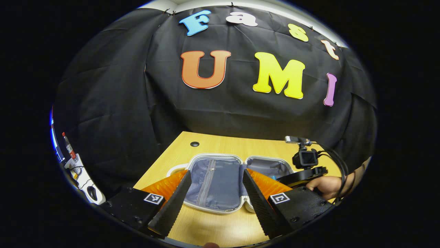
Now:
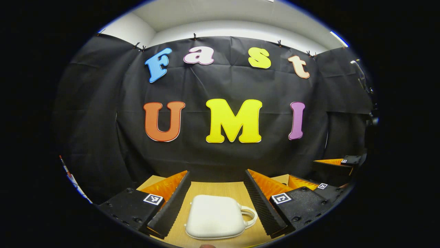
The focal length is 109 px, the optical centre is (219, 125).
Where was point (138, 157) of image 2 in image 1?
[167, 110]
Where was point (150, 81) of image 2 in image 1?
[188, 34]
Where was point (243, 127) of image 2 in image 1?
[289, 82]
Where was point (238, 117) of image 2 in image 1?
[285, 72]
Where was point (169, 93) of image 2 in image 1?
[211, 44]
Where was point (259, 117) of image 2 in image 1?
[302, 76]
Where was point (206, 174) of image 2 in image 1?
[246, 128]
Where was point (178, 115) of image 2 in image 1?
[224, 62]
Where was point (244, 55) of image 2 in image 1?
[285, 27]
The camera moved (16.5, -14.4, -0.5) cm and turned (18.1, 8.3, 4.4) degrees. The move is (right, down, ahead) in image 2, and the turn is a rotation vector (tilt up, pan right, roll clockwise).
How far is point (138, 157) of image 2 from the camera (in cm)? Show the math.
Match in image 1: (167, 110)
Lens distortion: too large to triangulate
Depth by eye ≈ 58.8 cm
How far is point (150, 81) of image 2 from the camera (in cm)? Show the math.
Match in image 1: (188, 34)
Lens distortion: too large to triangulate
Depth by eye ≈ 59.1 cm
